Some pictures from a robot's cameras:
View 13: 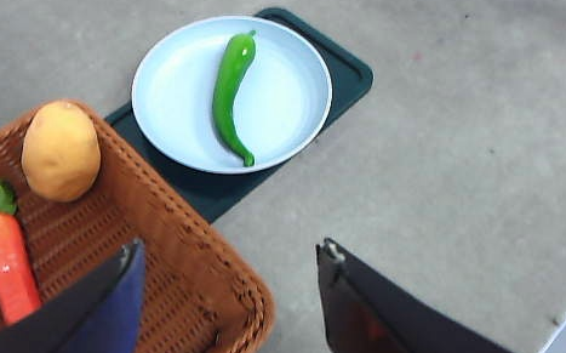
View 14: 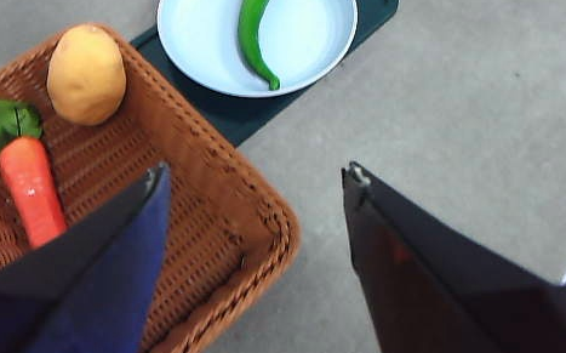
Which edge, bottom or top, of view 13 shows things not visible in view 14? Top.
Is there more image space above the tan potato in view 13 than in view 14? Yes.
